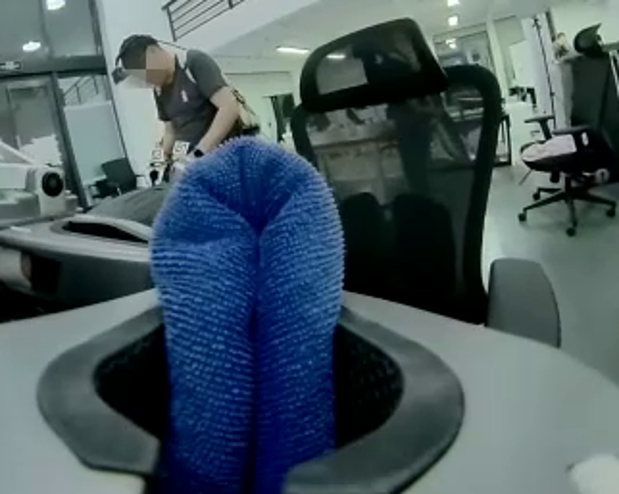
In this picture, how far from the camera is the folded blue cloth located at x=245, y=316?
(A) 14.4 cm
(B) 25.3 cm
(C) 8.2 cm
(C)
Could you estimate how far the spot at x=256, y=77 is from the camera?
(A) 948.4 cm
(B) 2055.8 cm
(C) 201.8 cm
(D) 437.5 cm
(D)
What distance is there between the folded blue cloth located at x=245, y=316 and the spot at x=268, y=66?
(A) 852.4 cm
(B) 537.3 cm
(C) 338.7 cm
(B)
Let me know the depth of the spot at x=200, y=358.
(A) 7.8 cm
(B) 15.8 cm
(A)
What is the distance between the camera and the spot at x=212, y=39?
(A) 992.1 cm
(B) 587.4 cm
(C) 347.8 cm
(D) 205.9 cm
(C)
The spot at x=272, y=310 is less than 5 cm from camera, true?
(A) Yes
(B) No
(B)
